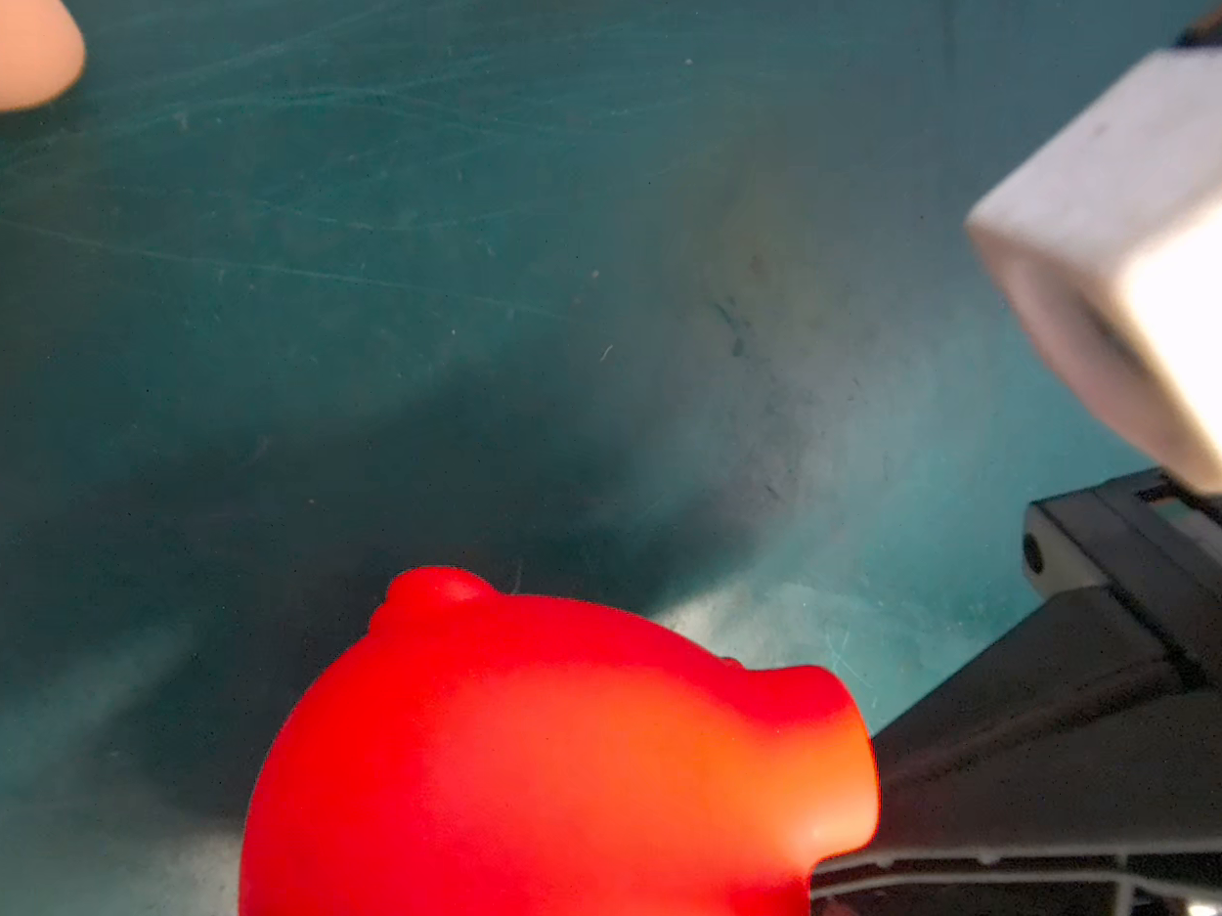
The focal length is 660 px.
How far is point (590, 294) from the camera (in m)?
0.166
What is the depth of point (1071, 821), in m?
0.105
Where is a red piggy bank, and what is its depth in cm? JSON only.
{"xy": [552, 807], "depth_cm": 8.8}
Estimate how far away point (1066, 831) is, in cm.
10.5
